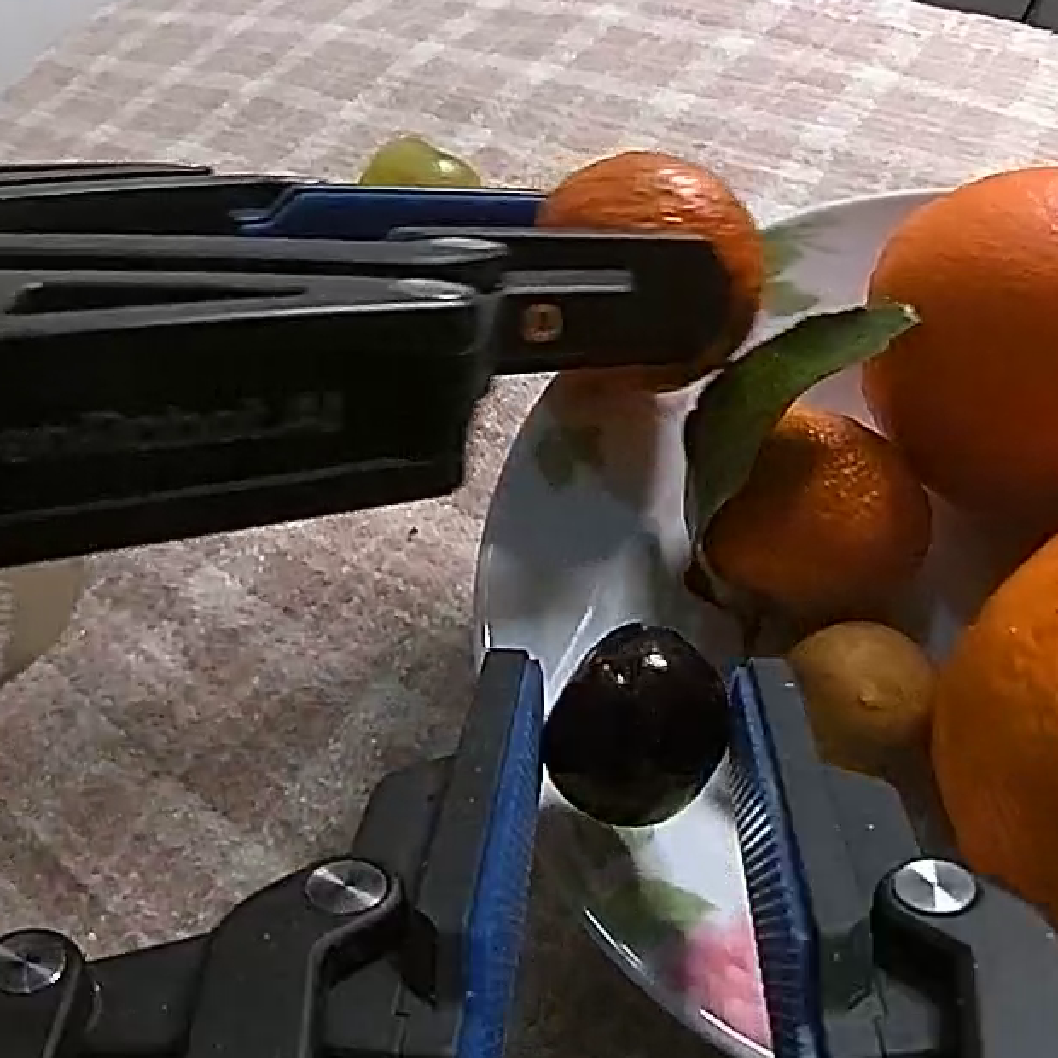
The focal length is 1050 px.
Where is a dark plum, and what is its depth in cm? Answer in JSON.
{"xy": [633, 722], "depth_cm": 11.8}
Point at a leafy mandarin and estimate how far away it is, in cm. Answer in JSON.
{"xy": [814, 514], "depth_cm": 15.3}
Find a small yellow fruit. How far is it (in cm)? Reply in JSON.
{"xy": [866, 690], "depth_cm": 14.1}
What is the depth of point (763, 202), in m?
0.267
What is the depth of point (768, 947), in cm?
8.2
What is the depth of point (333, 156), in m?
0.307
